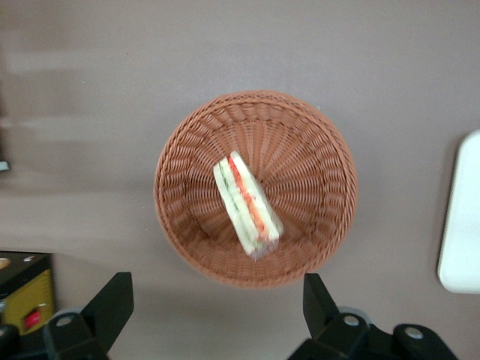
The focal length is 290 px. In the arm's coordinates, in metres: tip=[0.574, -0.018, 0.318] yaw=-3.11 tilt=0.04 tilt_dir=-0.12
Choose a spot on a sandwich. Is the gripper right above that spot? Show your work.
Sandwich: at (246, 204)
Going straight down, the gripper lands at: (238, 195)
Offset right in the image ≈ 0.012 m
Offset up in the image ≈ -0.010 m
Image right, in the arm's axes = (cos(yaw), sin(yaw)) = (cos(-3.11), sin(-3.11)) = (-1.000, -0.032)
Image up, in the arm's axes = (-sin(yaw), cos(yaw)) = (0.032, -1.000)
Move = offset right * image right + offset up * image up = 0.012 * (-1.000, -0.032) + (-0.010) * (0.032, -1.000) = (-0.012, 0.010) m
Target = tip + move = (0.574, -0.018) + (-0.012, 0.010) = (0.562, -0.008) m
Distance to move = sqrt((-0.012)^2 + 0.010^2) = 0.016 m
Lined up (within 0.02 m)? 0.016 < 0.02, so yes
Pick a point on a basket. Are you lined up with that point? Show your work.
Basket: at (315, 143)
Going straight down, the gripper lands at: (238, 195)
Offset right in the image ≈ 0.114 m
Offset up in the image ≈ 0.065 m
Image right, in the arm's axes = (cos(yaw), sin(yaw)) = (cos(-3.11), sin(-3.11)) = (-1.000, -0.032)
Image up, in the arm's axes = (-sin(yaw), cos(yaw)) = (0.032, -1.000)
Move = offset right * image right + offset up * image up = 0.114 * (-1.000, -0.032) + 0.065 * (0.032, -1.000) = (-0.112, -0.069) m
Target = tip + move = (0.574, -0.018) + (-0.112, -0.069) = (0.462, -0.087) m
Distance to move = sqrt((-0.112)^2 + (-0.069)^2) = 0.132 m
Lined up (within 0.02 m)? 0.132 >= 0.02, so no
